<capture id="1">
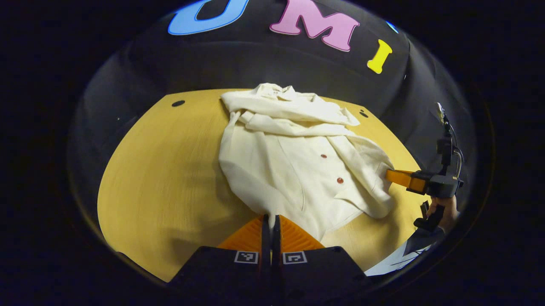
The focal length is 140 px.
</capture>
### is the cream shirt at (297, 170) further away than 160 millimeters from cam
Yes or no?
yes

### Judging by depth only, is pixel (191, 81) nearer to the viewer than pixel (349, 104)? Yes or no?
yes

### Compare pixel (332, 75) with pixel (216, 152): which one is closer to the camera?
pixel (216, 152)

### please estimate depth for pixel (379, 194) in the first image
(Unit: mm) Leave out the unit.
183

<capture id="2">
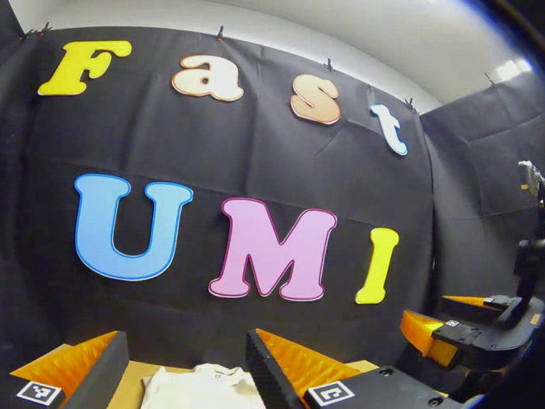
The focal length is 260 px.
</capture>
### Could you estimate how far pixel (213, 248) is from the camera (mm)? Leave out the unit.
663

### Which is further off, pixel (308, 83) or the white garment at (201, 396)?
pixel (308, 83)

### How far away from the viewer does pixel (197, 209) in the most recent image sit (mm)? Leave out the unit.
669

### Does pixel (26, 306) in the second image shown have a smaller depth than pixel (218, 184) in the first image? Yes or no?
no

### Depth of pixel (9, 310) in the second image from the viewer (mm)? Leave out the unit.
404

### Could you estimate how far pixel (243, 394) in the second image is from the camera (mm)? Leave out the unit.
496

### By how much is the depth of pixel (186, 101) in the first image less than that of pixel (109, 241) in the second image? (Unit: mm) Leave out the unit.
173

